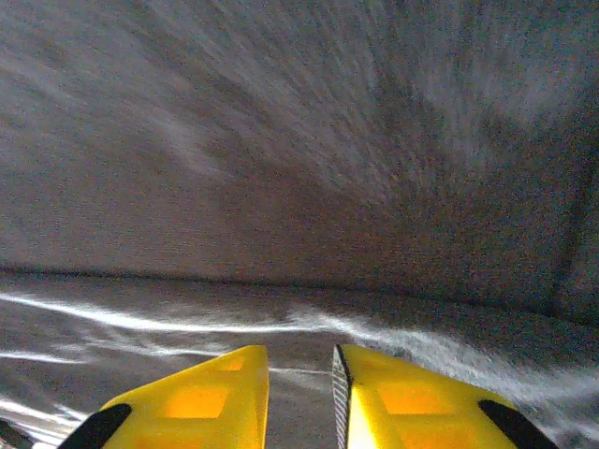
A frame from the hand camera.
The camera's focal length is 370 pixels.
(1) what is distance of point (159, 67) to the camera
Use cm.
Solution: 7.2 cm
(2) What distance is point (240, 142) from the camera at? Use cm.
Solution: 7.8 cm
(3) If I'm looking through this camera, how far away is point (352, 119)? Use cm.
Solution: 6.9 cm
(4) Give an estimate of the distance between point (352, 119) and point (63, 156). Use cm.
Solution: 7.4 cm
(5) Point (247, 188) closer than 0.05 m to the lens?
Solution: nope
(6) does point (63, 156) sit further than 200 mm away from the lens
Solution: nope
